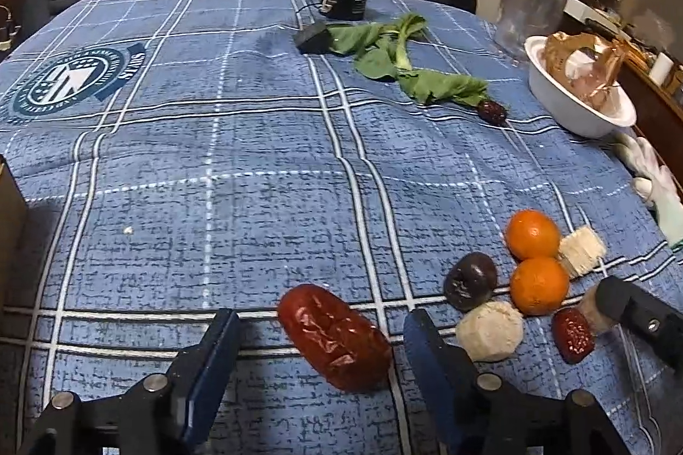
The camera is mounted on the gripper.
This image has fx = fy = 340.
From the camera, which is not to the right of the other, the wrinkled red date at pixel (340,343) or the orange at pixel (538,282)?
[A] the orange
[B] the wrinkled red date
B
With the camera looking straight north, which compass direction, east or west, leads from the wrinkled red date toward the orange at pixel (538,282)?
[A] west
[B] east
B
